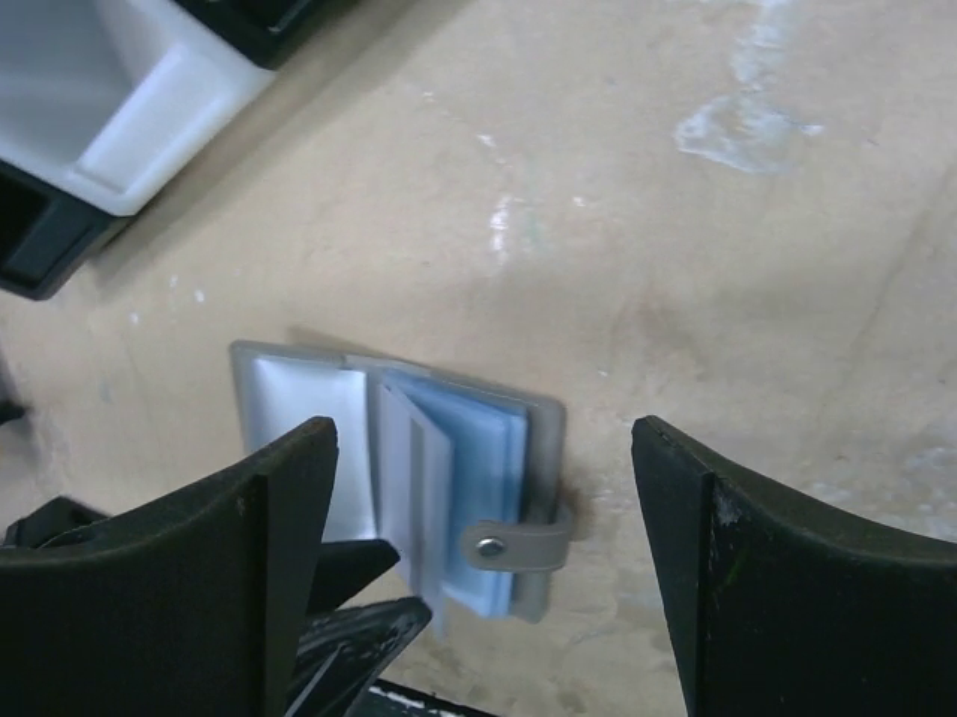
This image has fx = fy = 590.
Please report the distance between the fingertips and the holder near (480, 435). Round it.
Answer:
About 3 inches
